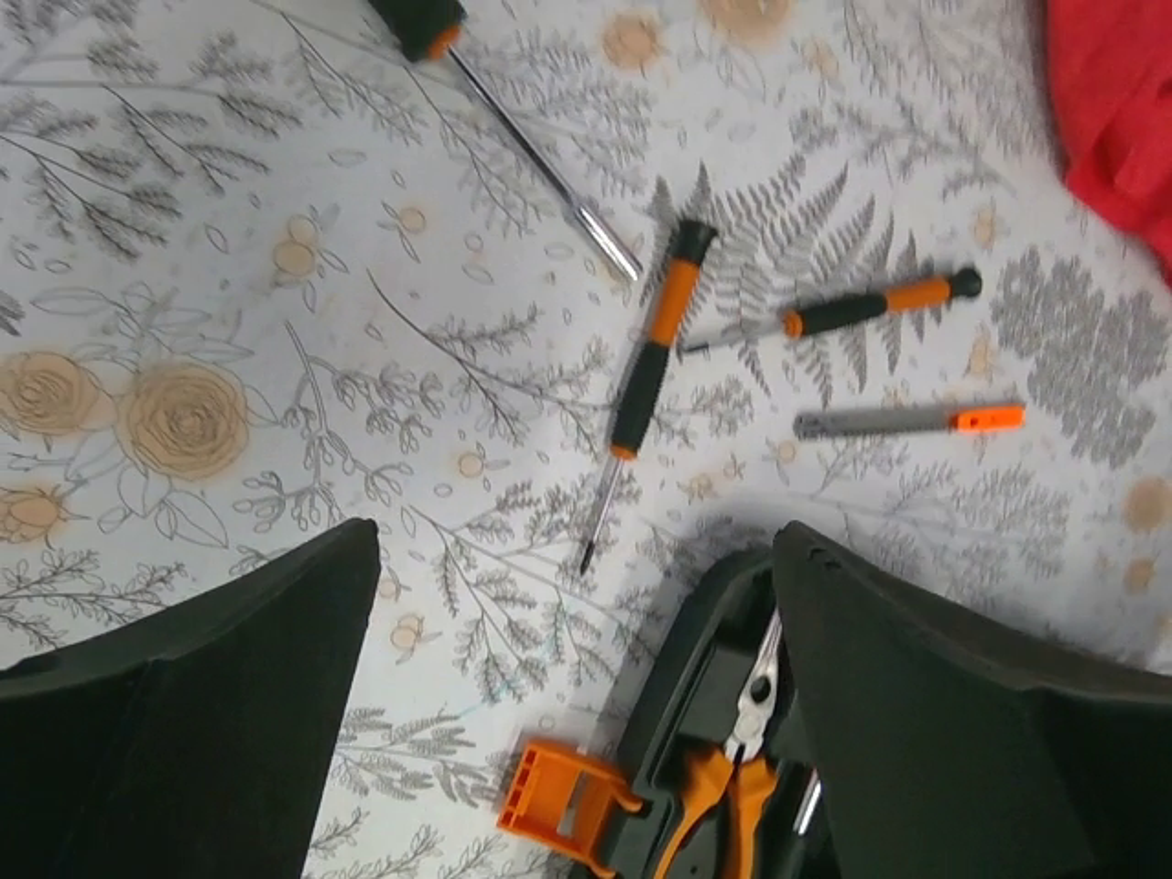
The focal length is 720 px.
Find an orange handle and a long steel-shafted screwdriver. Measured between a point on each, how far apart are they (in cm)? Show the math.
Orange handle: at (998, 416), depth ~ 32.8 cm
Long steel-shafted screwdriver: at (693, 238), depth ~ 26.8 cm
Offset across the image ~ 16.4 cm
Depth offset = 32.8 - 26.8 = 6.0 cm
Total distance = sqrt(offset across the image**2 + depth offset**2) = sqrt(16.4**2 + 6.0**2) = 17.5 cm
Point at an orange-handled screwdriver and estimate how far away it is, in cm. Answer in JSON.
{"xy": [852, 310], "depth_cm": 29.3}
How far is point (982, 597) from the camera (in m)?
0.35
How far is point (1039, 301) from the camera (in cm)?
33.6
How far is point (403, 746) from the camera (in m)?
0.27
